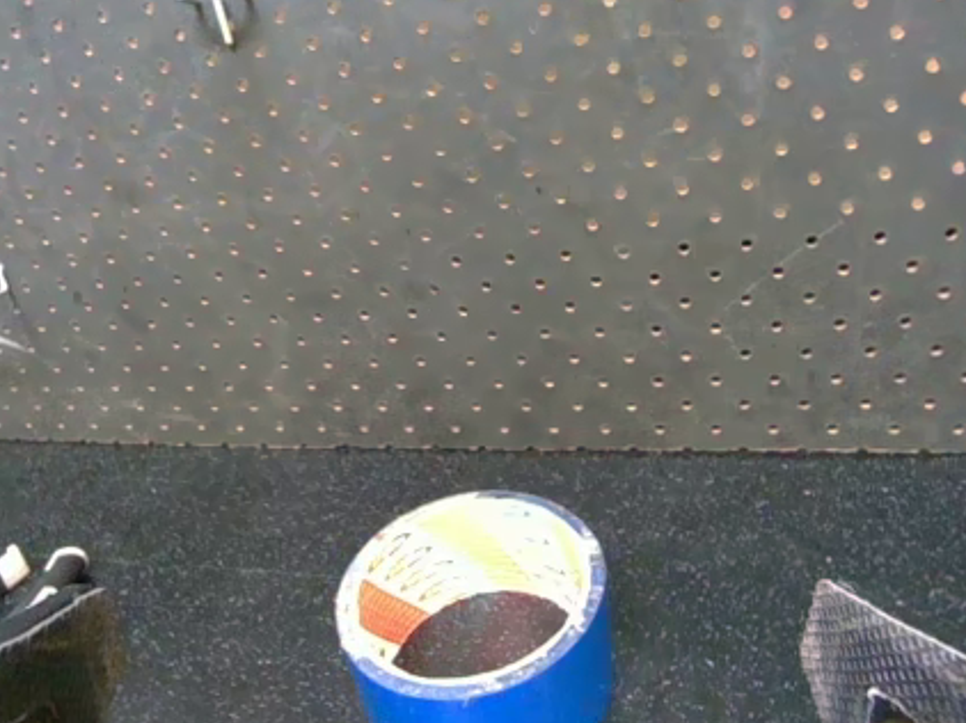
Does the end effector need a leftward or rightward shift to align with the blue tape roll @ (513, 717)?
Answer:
right
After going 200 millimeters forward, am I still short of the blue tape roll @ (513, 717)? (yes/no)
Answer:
no
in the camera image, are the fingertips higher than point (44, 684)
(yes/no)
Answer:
yes
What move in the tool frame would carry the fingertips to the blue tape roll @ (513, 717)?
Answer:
right: 14 millimeters, down: 122 millimeters, forward: 73 millimeters
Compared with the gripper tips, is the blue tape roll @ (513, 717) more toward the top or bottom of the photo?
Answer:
bottom
